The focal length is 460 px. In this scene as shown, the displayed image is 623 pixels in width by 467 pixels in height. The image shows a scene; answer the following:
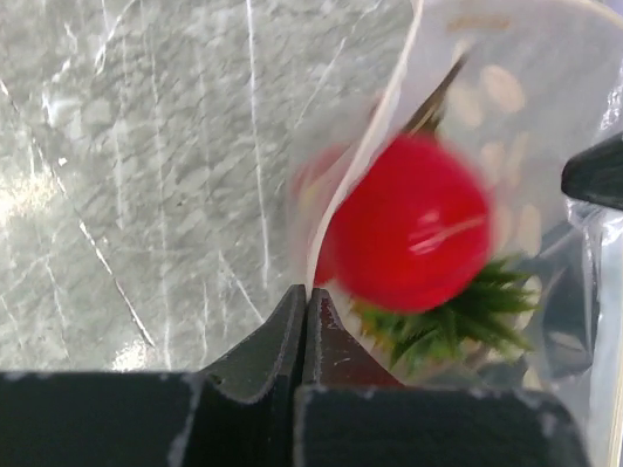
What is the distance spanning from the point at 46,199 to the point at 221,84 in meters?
0.151

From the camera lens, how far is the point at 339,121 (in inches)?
15.72

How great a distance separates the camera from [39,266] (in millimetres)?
320

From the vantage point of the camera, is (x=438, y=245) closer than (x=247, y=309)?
Yes

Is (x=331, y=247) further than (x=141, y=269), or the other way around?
(x=141, y=269)

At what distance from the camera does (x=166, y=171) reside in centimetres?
34.9

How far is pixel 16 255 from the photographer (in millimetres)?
315

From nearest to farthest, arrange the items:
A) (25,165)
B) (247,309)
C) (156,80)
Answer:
(25,165)
(156,80)
(247,309)

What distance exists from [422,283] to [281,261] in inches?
8.72

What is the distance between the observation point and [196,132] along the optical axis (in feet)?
1.167

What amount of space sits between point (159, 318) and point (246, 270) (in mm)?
75

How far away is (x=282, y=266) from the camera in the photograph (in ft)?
1.264

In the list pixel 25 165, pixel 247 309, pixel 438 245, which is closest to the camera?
pixel 438 245

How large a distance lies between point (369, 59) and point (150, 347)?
0.303m

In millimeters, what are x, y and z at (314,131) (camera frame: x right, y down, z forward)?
(3, -86, 391)

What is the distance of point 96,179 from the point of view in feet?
1.087

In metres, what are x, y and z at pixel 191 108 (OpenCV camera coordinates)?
(-0.091, -0.095, 0.354)

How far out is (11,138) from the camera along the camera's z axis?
1.022ft

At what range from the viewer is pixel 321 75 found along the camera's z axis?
0.392 metres

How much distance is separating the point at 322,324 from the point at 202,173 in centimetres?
27.5

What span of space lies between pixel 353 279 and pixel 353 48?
0.937ft

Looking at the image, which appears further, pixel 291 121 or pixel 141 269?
pixel 291 121

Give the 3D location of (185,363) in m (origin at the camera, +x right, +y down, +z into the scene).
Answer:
(-0.098, 0.101, 0.359)
